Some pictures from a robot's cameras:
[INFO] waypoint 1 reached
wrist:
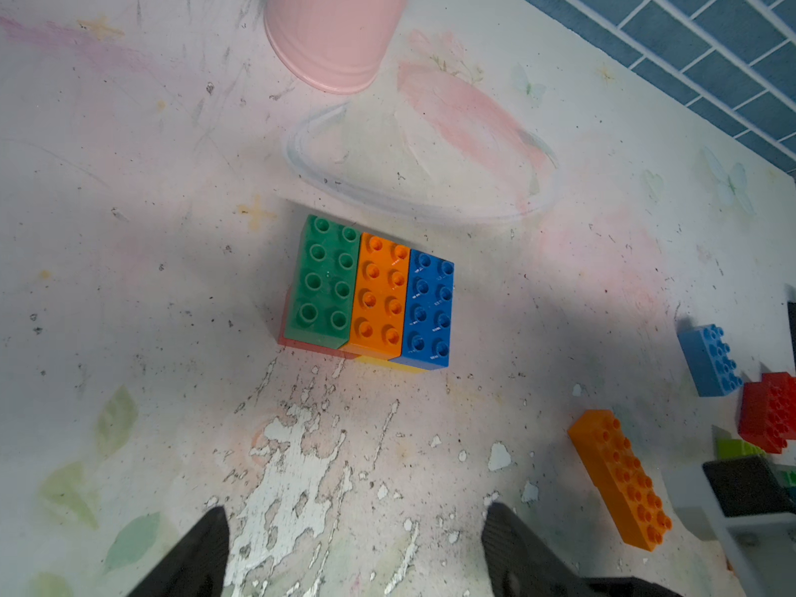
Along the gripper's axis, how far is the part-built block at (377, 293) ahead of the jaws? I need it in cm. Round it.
11 cm ahead.

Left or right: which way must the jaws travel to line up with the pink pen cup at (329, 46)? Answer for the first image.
Left, that's it.

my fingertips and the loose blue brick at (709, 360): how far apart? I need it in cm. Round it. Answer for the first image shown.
42 cm.

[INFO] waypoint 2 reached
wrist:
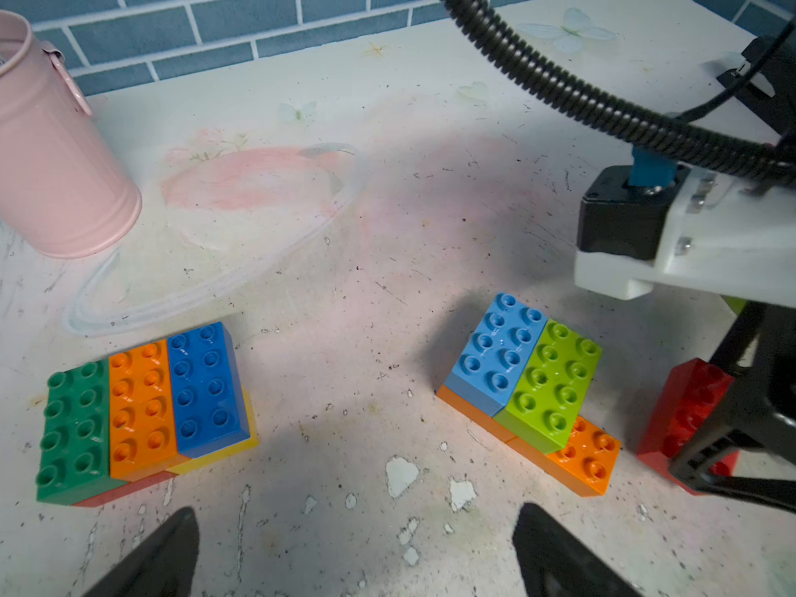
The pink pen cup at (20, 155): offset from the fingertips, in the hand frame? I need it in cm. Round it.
To get to the pink pen cup at (20, 155): 21 cm to the left, 8 cm up and 17 cm forward.

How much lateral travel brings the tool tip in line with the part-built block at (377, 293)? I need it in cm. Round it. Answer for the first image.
Probably 1 cm to the right.

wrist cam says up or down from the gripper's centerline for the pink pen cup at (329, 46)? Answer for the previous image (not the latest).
Go up.

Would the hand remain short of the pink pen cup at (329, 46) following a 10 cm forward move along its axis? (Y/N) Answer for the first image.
Y

